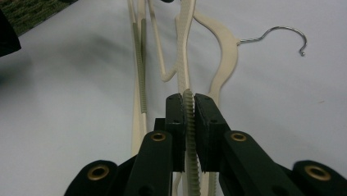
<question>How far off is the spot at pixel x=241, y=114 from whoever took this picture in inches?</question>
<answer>About 6.9 inches</answer>
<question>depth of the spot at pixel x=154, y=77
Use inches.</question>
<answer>About 8.4 inches</answer>
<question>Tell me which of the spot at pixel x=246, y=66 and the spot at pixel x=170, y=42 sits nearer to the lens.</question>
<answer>The spot at pixel x=246, y=66</answer>
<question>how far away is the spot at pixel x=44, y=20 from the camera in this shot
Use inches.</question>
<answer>About 12.1 inches</answer>
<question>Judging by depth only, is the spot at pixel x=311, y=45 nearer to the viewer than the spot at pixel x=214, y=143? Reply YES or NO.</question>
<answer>NO</answer>
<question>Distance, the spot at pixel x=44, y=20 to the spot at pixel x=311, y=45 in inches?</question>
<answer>About 16.1 inches</answer>
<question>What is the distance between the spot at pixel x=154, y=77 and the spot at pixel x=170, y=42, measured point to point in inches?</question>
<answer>About 2.4 inches</answer>
